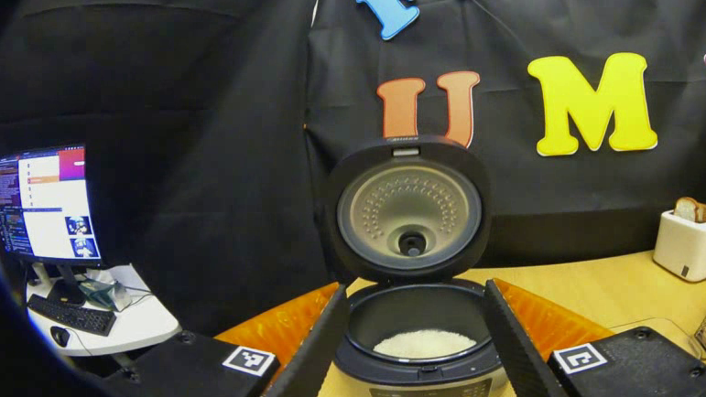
[request] distance camera the round silver-and-black rice cooker @ [418, 362]
In cm, please. Round it.
[reply] approximately 24 centimeters
[request] Checking: how far is the round silver-and-black rice cooker @ [418, 362] from the light wooden bench @ [588, 290] (cm)? Round it.
[reply] approximately 49 centimeters
[request] What is the depth value of pixel [275, 161] (cm)? Round it.
[reply] approximately 93 centimeters
[request] How far away does the light wooden bench @ [588, 290] sit from the point where this was shot (cm)? Round it.
[reply] approximately 45 centimeters
[request] Depth reading at pixel [241, 77] (cm)? Round it.
[reply] approximately 82 centimeters
[request] I'm trying to tell which is farther from the camera, pixel [464, 257] or pixel [240, 310].
[reply] pixel [240, 310]
